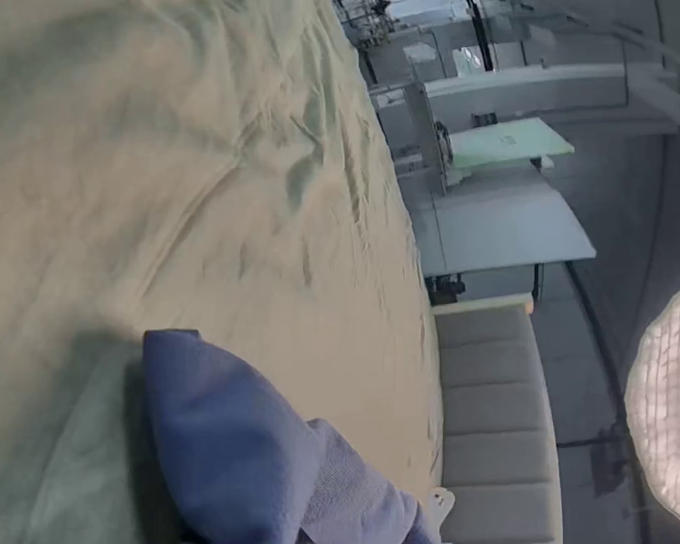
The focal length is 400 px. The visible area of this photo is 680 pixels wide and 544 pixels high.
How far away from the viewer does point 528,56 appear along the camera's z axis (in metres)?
6.158

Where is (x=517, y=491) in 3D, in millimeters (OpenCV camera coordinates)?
(495, 534, 896)

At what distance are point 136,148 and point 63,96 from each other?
0.125 feet

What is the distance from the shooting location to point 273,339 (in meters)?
0.218

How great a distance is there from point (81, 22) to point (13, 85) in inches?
1.98

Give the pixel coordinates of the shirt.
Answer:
[230,451]

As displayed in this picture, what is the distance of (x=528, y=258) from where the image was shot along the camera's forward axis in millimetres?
2935

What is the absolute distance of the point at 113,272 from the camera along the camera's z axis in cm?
11.6

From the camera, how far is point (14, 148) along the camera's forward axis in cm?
8.5

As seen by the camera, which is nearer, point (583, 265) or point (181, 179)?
point (181, 179)

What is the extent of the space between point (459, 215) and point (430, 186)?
72.5 cm

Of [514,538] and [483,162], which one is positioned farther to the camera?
[483,162]

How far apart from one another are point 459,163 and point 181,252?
4139mm

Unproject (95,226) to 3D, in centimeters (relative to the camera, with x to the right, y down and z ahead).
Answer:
(-7.6, -1.7, 11.2)

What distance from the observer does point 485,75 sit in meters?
5.600

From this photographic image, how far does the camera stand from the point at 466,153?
13.308 feet

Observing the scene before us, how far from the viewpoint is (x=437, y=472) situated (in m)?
0.943

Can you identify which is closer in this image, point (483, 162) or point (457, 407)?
point (457, 407)
